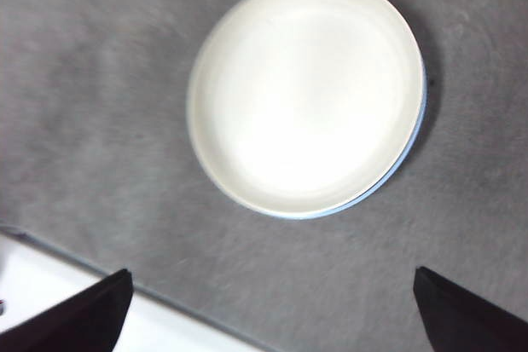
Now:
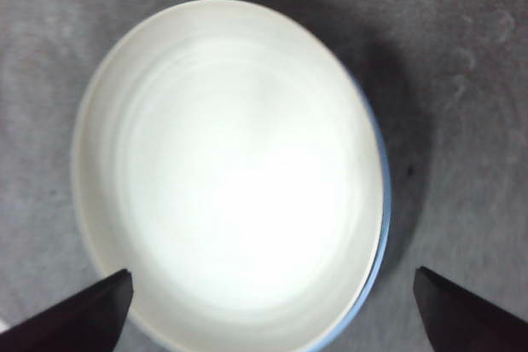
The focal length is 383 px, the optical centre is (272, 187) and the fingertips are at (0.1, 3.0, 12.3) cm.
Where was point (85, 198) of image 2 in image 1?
[196, 114]
